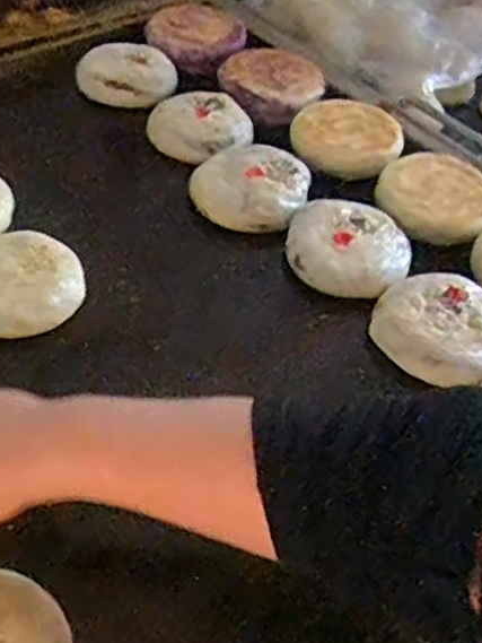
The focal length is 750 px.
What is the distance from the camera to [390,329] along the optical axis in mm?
583

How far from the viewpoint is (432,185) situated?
0.705 meters

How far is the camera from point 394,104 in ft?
2.578

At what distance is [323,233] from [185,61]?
0.297 metres

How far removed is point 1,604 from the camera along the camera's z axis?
1.260 feet

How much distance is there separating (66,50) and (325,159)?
32.5 centimetres

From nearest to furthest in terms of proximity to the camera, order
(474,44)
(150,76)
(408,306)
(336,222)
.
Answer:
(408,306), (336,222), (150,76), (474,44)

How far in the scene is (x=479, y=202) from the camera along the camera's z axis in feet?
2.272

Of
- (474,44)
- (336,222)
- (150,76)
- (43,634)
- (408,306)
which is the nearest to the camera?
(43,634)

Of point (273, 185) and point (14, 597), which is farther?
point (273, 185)

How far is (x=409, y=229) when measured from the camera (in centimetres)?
67.7

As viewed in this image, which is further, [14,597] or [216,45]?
[216,45]

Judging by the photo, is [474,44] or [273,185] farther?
[474,44]

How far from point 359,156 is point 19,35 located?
15.81 inches

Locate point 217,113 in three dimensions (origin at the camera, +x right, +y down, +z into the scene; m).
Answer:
(-0.025, -0.203, 0.748)

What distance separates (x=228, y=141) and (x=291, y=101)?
90 mm

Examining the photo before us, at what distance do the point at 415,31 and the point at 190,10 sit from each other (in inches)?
12.51

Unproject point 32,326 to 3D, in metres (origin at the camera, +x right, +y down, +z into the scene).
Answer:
(-0.154, 0.003, 0.541)

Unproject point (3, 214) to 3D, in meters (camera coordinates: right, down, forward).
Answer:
(-0.202, -0.092, 0.628)

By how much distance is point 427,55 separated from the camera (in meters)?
0.984

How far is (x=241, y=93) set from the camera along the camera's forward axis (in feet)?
2.550

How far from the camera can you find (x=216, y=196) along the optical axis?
2.198 feet

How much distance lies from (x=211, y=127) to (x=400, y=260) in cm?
23.0
